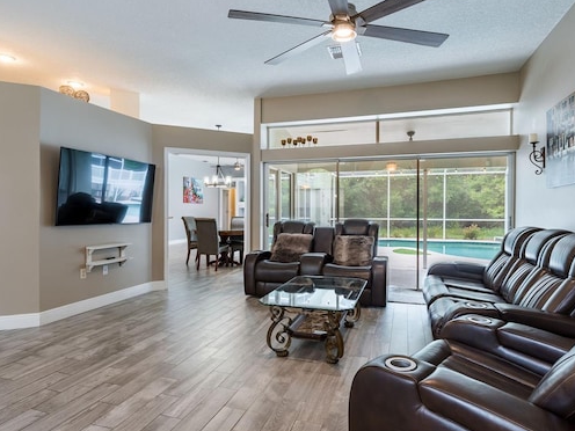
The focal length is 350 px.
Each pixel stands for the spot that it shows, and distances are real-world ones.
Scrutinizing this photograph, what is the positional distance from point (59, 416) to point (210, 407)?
0.88 meters

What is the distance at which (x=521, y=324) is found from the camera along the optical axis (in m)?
1.98

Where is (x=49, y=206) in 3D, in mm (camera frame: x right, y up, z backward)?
(-2589, 96, -3796)

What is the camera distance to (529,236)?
10.4ft

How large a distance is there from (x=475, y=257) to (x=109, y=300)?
219 inches

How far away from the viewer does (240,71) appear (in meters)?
4.72

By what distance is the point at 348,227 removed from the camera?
5120mm

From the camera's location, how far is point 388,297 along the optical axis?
4940 millimetres

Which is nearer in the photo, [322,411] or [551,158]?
[322,411]

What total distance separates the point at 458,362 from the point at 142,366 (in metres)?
2.25

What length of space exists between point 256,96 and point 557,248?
4668mm

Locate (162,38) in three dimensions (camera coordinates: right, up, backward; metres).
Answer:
(-1.36, 1.93, -3.81)

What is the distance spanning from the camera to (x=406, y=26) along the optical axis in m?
3.55

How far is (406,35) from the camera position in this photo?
276 centimetres

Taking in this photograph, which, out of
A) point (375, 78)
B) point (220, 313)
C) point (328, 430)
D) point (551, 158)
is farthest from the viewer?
point (375, 78)

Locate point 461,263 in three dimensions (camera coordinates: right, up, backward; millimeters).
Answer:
(1892, -520, -3861)

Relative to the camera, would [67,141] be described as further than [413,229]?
No

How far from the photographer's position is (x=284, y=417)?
82.1 inches

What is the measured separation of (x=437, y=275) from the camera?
383 cm

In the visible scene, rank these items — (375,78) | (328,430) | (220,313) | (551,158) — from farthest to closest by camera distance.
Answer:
1. (375,78)
2. (220,313)
3. (551,158)
4. (328,430)

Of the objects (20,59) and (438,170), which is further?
(438,170)

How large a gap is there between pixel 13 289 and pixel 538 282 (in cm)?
474

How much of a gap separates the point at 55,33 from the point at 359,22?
3.24 metres
